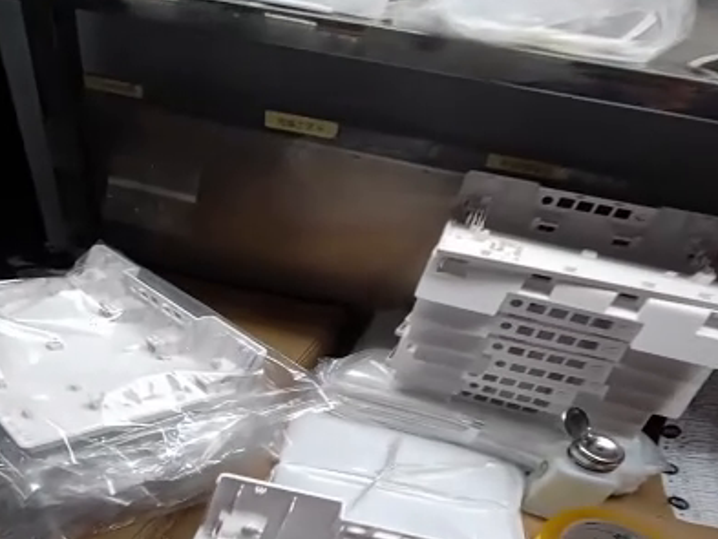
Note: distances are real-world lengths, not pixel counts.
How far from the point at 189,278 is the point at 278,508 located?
61.2 cm

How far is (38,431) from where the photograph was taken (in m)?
0.28

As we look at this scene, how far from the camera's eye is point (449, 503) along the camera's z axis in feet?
1.42

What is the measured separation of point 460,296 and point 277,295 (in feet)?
1.27

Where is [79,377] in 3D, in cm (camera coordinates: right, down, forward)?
(-17.4, 8.5, 33.9)

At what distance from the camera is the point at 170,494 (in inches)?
13.31

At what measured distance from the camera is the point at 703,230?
0.52m

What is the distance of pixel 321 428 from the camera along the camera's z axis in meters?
0.52

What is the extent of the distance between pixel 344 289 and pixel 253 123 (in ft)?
0.88

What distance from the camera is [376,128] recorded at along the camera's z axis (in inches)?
27.10

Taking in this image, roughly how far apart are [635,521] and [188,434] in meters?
0.37

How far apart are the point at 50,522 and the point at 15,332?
0.17 meters

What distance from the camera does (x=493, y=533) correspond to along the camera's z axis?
1.334ft

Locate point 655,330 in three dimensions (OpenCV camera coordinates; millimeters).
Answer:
(208, 58, 416)

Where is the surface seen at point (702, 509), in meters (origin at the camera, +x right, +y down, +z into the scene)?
(0.331, 0.296, 0.498)

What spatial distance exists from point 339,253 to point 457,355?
356 millimetres

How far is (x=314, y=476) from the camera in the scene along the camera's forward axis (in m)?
0.44

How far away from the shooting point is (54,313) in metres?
0.41
